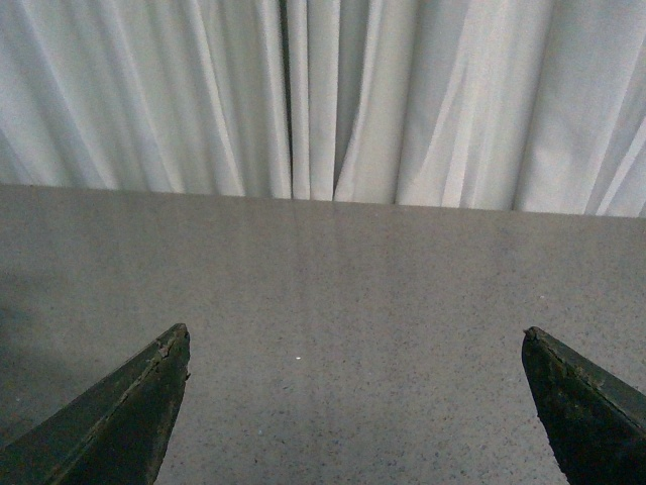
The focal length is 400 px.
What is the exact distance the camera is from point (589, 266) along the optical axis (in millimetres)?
496

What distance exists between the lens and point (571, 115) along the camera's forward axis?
1.703 ft

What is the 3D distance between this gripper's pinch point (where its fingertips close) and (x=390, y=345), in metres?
0.317

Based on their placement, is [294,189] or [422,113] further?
[294,189]

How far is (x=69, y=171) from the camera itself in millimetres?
781

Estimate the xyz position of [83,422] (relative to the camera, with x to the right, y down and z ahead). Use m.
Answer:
(-0.040, 0.029, 0.066)

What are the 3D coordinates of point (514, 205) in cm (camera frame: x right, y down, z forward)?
(30.3, -6.6, 63.6)

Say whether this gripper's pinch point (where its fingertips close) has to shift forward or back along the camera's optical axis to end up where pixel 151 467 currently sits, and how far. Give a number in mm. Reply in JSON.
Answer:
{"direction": "back", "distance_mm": 18}

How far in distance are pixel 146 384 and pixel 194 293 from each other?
1.407 feet

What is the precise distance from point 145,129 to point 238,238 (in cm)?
27.3

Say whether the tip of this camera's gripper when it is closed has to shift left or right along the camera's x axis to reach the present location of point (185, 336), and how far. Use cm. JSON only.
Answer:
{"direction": "left", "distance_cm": 4.2}

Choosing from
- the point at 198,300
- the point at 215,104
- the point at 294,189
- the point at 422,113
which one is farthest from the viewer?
the point at 294,189

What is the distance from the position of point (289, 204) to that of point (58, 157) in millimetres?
473

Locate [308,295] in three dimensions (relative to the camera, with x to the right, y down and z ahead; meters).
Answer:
(-0.018, 0.057, 0.475)

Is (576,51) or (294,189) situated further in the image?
(294,189)

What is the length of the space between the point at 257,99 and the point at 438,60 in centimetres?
27.2

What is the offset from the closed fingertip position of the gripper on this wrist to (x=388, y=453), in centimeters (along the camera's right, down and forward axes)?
(4.2, 13.6, 20.7)

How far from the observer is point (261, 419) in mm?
336

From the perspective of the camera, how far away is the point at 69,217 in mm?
670

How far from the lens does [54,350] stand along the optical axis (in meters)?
0.416

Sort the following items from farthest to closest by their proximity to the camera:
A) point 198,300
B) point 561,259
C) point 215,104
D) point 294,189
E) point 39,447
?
point 294,189
point 215,104
point 561,259
point 198,300
point 39,447

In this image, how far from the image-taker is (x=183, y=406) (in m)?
0.350

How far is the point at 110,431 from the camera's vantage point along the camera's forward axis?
68 millimetres

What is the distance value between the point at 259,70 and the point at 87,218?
0.376 m

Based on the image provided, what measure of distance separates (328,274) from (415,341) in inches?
5.82

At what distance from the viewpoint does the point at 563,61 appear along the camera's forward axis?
495 millimetres

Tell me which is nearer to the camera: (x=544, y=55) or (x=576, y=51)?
(x=576, y=51)
